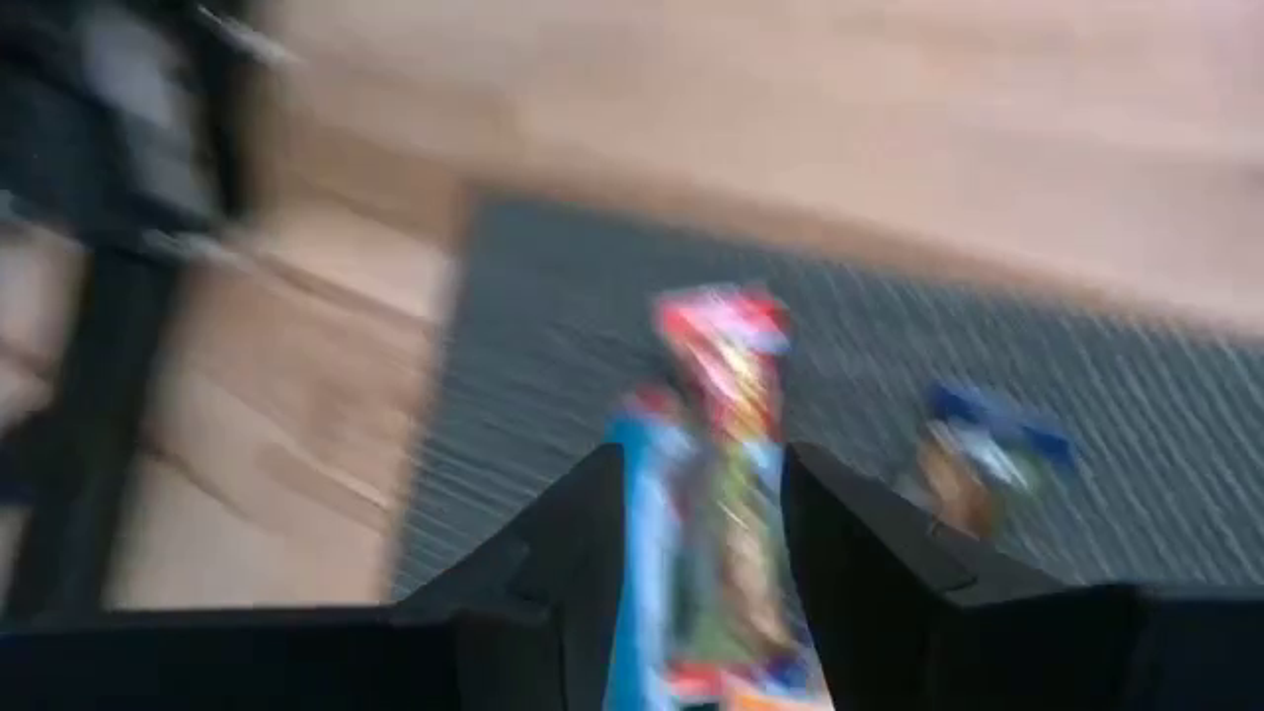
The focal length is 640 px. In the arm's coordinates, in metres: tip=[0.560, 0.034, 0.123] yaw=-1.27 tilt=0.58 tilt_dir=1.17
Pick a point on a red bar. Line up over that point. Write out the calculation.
Red bar: pixel (721, 395)
Going straight down, the gripper lands at: (836, 414)
Gap right in the picture ≈ -0.037 m
Gap up in the picture ≈ 0.006 m
Picture right, in the arm's axes = (cos(yaw), sin(yaw)) = (cos(-1.27), sin(-1.27)) = (0.296, -0.955)
Picture up, in the arm's axes = (-sin(yaw), cos(yaw)) = (0.955, 0.296)
Move = gap right × picture right + gap up × picture up = -0.037 × (0.296, -0.955) + 0.006 × (0.955, 0.296) = (-0.005, 0.037) m
Target = tip + move = (0.560, 0.034) + (-0.005, 0.037) = (0.555, 0.071) m
Length of the move = √((-0.005)² + 0.037²) = 0.037 m
Lined up before moving (within 0.02 m)? 0.037 ≥ 0.02, so no
